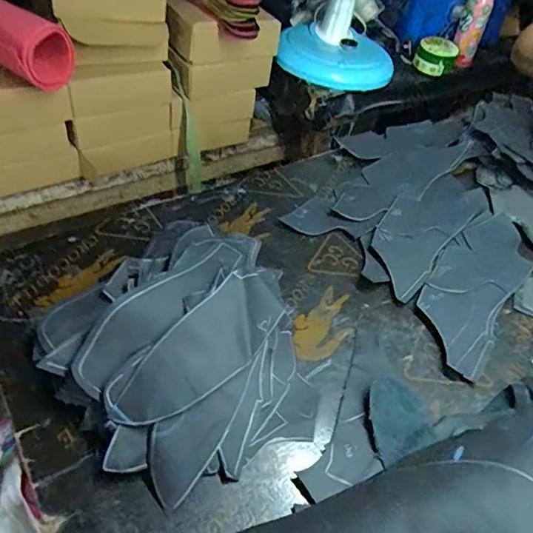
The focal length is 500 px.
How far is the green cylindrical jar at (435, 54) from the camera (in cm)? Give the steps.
Edge pixels: (415, 50), (455, 63)
Actual size ≈ 10.2 cm
Apparent size = √((455 − 415)² + (63 − 50)²) = 42 px
Depth = focal length × actual size / apparent size = 500 × 10.2 / 42 = 121.4 cm
